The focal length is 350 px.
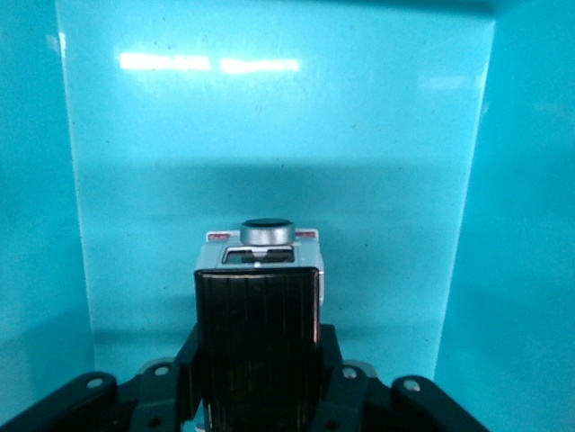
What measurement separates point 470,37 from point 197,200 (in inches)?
6.56

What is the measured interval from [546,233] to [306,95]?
0.424 ft

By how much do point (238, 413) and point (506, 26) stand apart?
21.4 cm

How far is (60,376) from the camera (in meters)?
0.17

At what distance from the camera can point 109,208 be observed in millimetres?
181

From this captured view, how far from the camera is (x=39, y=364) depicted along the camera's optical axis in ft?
0.51

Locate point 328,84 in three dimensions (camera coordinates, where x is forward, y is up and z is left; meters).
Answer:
(0.177, 0.068, -0.020)

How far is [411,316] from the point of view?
0.718 feet

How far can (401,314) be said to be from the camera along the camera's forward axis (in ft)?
0.71

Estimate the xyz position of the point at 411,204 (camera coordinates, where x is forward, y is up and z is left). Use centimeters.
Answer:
(20.0, 0.7, -7.0)

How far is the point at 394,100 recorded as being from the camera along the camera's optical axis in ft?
0.60

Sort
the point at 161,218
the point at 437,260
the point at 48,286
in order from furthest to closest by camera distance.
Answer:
the point at 437,260 → the point at 161,218 → the point at 48,286

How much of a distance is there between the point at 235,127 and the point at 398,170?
0.301 ft

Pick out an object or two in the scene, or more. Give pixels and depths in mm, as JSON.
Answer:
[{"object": "white jeep toy", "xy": [260, 301], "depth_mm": 120}]

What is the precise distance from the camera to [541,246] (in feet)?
0.52

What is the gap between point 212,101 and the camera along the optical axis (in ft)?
0.57

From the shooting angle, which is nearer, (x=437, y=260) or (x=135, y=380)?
(x=135, y=380)

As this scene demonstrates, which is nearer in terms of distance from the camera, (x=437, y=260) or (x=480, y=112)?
(x=480, y=112)
